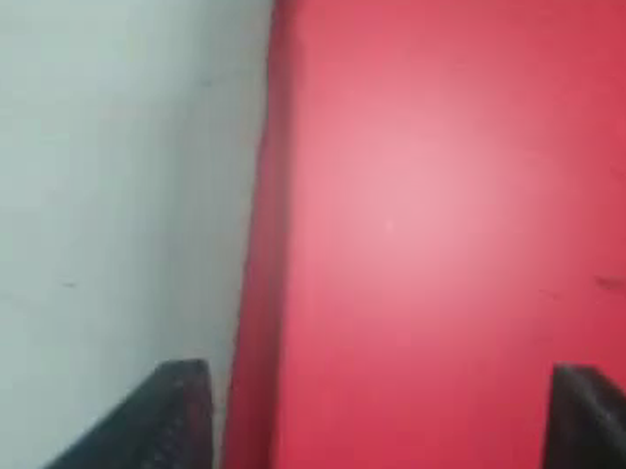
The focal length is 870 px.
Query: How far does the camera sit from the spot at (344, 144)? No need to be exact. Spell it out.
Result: Two hundred thirty-six millimetres
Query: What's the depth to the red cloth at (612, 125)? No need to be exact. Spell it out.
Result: Two hundred fifty-six millimetres
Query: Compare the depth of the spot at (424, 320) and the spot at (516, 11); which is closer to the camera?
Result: The spot at (424, 320)
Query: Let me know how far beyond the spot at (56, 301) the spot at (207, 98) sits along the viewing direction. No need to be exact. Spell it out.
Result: Thirty-eight millimetres
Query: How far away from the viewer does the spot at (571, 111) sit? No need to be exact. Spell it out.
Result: Two hundred fifty-seven millimetres
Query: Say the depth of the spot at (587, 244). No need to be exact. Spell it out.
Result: Two hundred thirty-four millimetres
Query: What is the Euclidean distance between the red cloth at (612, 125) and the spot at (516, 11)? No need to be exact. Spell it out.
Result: Forty-nine millimetres
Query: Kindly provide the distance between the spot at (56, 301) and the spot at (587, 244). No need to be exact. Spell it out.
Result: One hundred thirty-eight millimetres
